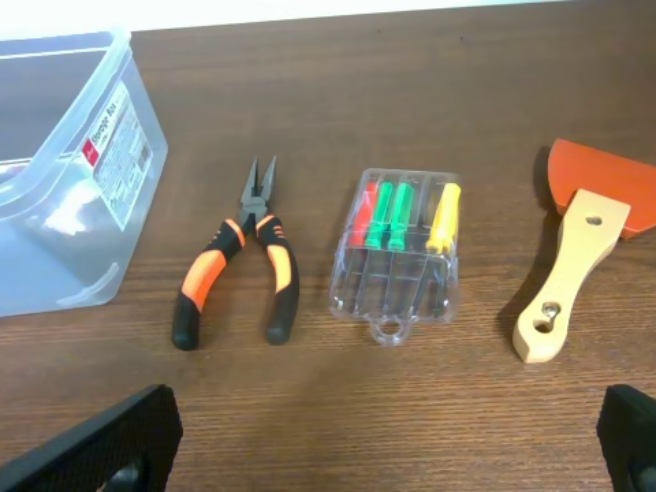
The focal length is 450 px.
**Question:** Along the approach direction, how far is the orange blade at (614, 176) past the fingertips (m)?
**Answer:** about 0.226 metres

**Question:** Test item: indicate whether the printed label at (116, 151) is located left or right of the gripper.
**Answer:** left

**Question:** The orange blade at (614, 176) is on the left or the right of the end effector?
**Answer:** right

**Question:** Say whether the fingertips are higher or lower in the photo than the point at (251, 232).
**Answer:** lower

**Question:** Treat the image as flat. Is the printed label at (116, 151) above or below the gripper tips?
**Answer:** above

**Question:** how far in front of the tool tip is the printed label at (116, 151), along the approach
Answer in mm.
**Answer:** about 200 millimetres

